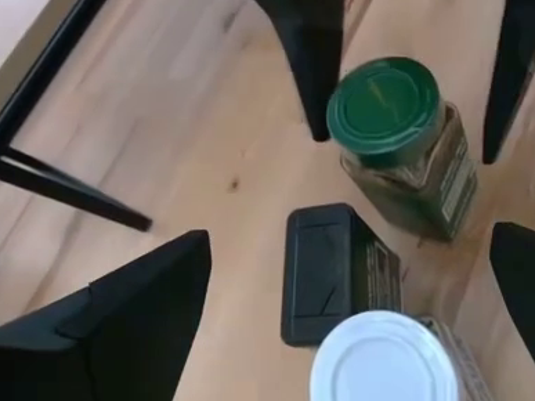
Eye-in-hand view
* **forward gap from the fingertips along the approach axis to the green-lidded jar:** 2.6in.
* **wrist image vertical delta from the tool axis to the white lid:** 1.8in down.
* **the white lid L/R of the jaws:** Right.
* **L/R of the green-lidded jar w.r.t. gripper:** Right.
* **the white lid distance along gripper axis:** 0.2in.
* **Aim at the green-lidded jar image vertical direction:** Up.
